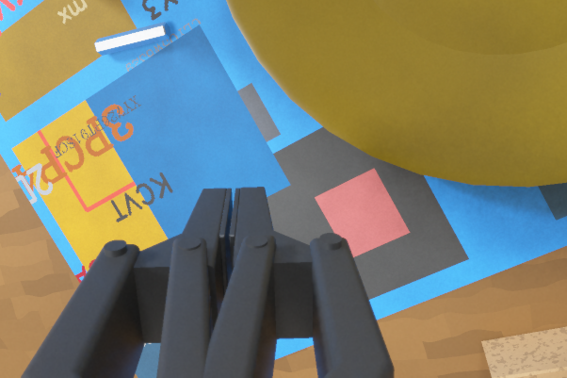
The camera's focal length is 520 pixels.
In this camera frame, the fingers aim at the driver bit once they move up.
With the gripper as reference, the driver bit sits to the left.
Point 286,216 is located 9.5 cm from the end effector's fingertips.
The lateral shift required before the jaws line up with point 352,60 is 4.3 cm to the right.
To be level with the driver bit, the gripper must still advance 10.2 cm.
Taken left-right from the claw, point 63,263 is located 9.7 cm to the left.
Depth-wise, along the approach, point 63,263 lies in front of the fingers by 10.8 cm.
